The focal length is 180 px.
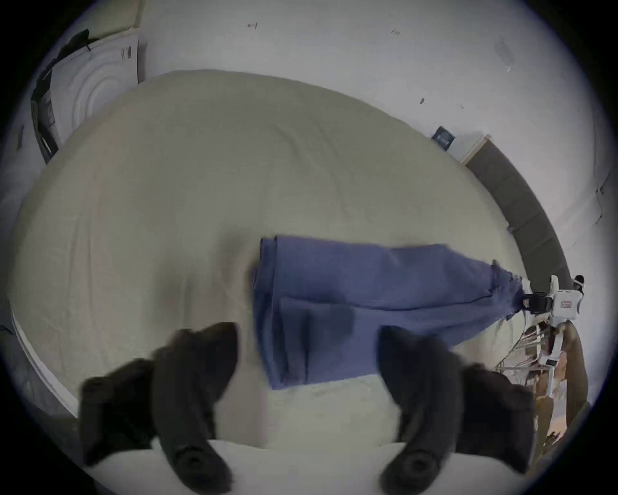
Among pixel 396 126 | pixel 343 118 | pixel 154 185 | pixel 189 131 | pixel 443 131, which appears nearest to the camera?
pixel 154 185

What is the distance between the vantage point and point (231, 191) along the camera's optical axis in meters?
0.20

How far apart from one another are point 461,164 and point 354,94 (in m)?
0.85

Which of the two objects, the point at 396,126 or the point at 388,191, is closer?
the point at 388,191

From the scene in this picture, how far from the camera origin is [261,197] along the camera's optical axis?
0.684ft

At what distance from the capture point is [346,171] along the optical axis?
0.936 feet

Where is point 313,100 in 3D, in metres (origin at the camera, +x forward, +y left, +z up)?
(0.473, -0.012, 0.489)

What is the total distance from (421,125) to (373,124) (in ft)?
2.15

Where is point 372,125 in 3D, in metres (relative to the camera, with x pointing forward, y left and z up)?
(0.496, -0.211, 0.407)

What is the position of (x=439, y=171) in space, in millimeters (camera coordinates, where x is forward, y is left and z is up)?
(516, -473, 280)

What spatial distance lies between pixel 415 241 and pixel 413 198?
4.62 inches

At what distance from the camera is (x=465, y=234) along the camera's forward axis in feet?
1.16

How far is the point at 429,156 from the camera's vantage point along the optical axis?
1.857 feet

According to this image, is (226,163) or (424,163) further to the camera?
(424,163)

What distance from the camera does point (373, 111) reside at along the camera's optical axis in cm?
66.1

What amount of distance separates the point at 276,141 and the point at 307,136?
0.07m

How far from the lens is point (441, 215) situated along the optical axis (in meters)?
0.34

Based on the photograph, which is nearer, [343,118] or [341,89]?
[343,118]

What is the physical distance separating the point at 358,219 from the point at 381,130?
475 millimetres

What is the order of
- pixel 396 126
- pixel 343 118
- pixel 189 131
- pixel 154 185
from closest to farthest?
pixel 154 185, pixel 189 131, pixel 343 118, pixel 396 126

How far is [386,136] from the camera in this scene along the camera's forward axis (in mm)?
482

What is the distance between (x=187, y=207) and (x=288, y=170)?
14.4 cm

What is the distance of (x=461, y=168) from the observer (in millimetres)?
783
